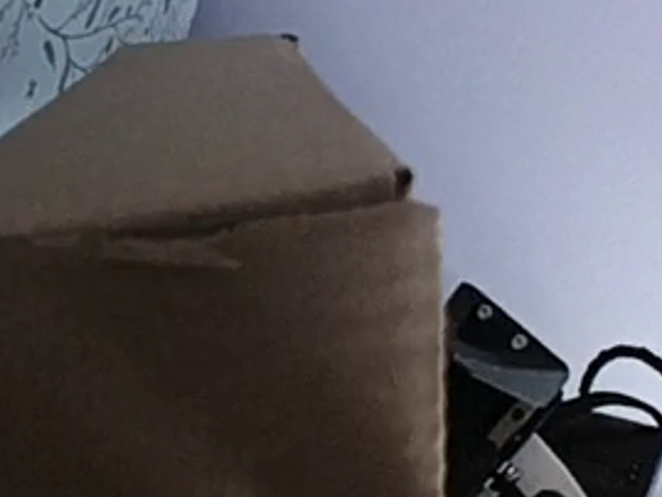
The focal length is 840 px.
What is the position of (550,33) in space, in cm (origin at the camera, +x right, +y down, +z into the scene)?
(21.9, -20.3, 78.8)

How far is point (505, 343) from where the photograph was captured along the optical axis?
0.36 meters

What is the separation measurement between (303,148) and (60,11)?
299 millimetres

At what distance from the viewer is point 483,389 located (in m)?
0.35

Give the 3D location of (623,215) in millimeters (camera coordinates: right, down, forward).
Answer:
(303, -27, 835)

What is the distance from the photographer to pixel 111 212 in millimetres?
66

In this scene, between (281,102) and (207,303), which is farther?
(281,102)

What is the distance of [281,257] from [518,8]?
2.541ft

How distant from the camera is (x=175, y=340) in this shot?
0.218 feet

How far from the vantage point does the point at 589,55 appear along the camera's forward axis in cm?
79.5

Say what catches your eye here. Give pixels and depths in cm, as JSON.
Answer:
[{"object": "box", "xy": [151, 458], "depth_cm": 6.9}]

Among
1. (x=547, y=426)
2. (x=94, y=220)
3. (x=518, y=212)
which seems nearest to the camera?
(x=94, y=220)

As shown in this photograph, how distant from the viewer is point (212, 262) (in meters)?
0.07

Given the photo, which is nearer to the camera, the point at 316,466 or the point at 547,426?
the point at 316,466

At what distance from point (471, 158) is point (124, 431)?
2.524 feet

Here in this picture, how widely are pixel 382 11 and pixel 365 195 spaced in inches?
29.23

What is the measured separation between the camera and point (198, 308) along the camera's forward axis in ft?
0.22

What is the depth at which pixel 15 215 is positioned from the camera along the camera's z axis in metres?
0.07
